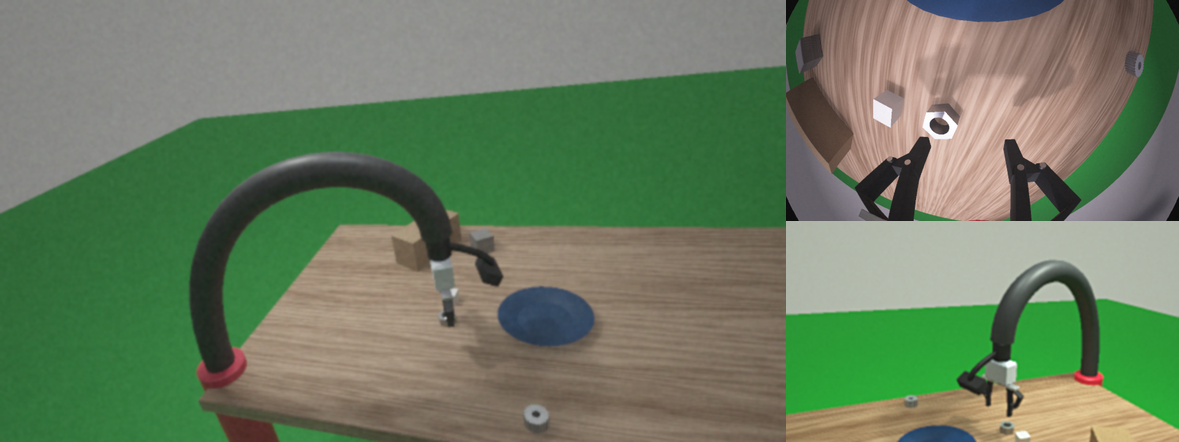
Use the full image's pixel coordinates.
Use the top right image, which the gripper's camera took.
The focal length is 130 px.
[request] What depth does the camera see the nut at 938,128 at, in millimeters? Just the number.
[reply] 137
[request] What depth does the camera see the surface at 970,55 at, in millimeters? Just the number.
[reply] 109
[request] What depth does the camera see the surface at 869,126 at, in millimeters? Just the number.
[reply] 147
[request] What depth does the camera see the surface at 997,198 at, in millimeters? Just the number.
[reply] 236
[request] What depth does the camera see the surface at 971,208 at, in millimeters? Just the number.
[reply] 271
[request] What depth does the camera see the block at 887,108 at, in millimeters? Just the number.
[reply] 105
